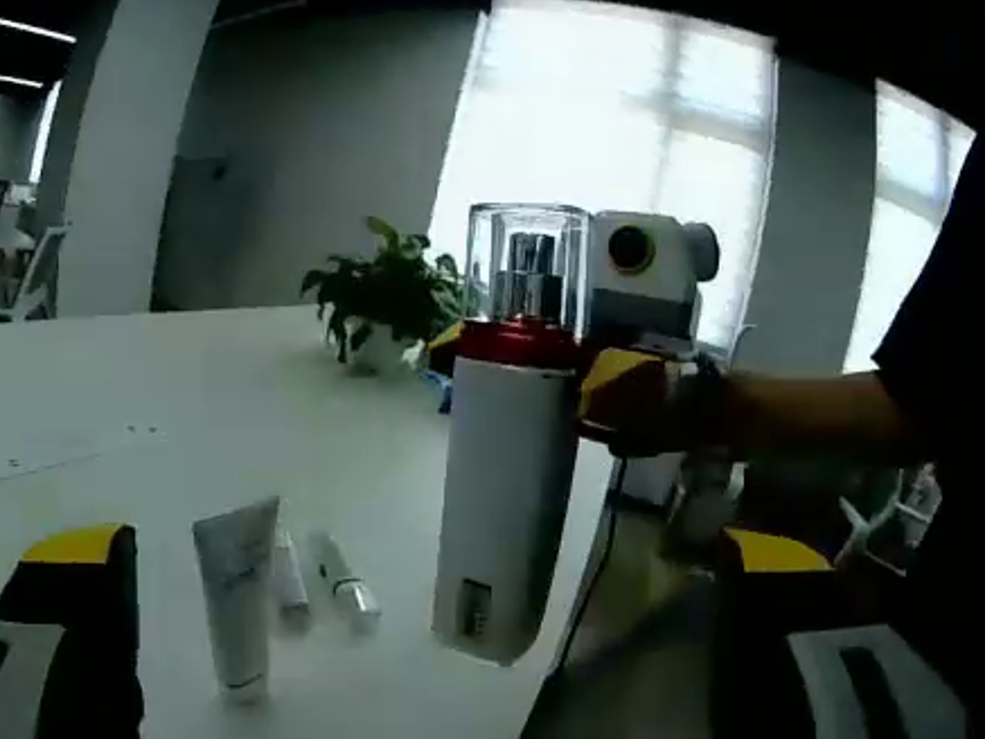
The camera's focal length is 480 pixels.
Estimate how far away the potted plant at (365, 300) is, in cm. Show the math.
Actual size ≈ 28.4 cm
Opposite edges: (324, 328), (425, 260)
Size in pixels = √((425 - 324)² + (328 - 260)²) = 122 px
Distance from the camera = focal length · actual size / size in pixels = 480 · 28.4 / 122 = 111.7 cm
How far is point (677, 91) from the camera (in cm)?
211.4
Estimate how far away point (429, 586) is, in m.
0.450
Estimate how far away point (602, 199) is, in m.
2.349
